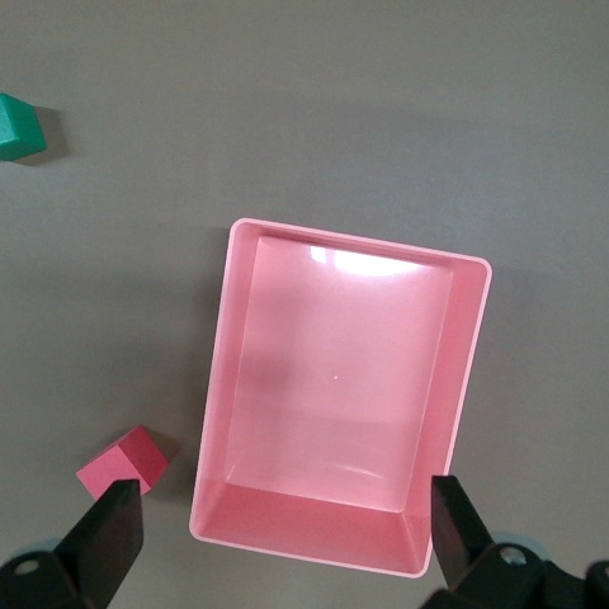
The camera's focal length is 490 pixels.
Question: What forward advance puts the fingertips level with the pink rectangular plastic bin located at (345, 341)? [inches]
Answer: 15.2 inches ahead.

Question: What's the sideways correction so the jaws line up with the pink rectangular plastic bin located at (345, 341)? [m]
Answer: Around 0.045 metres to the right.

